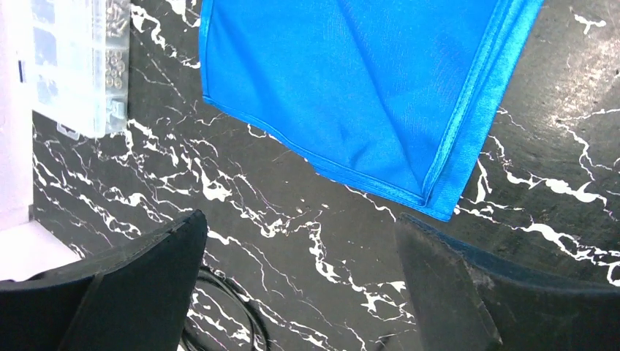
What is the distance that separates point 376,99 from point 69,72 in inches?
13.34

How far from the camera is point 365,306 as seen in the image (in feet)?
0.99

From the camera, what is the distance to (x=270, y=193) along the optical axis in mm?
317

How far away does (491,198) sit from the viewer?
23.1 centimetres

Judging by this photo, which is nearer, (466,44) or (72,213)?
(466,44)

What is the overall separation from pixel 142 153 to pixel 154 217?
3.31 inches

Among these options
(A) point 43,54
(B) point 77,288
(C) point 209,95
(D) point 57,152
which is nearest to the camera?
(B) point 77,288

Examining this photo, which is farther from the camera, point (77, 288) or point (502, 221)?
point (502, 221)

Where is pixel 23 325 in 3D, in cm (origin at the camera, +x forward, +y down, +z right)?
(5.4, 2.5, -4.8)

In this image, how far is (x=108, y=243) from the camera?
46.8 cm

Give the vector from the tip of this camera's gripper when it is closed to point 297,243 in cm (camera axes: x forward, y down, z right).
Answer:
(16.8, 4.7, -0.4)

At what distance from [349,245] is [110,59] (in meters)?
0.32

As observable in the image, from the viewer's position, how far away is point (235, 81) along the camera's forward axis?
0.29 m

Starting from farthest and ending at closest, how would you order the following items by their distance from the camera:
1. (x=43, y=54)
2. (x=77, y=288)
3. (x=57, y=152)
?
(x=57, y=152) > (x=43, y=54) > (x=77, y=288)

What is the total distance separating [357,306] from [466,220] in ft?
0.44

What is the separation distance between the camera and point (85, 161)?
44.1 centimetres

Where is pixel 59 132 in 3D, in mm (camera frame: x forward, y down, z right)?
(452, -66, -355)

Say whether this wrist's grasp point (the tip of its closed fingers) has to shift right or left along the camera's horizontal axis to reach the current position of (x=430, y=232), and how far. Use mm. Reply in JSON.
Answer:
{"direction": "right", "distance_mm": 47}

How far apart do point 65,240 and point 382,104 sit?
1.838 feet

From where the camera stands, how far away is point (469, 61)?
210 mm

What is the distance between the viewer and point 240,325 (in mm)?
385

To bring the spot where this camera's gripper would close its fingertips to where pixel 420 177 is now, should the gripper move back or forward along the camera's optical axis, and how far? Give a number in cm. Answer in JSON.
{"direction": "forward", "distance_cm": 9.3}

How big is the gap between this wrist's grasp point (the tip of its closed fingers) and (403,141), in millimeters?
132

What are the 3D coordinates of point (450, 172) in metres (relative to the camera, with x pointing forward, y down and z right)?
(0.231, -0.005, 0.108)

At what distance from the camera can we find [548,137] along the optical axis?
0.681 ft

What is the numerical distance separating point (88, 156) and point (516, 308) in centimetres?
50.8
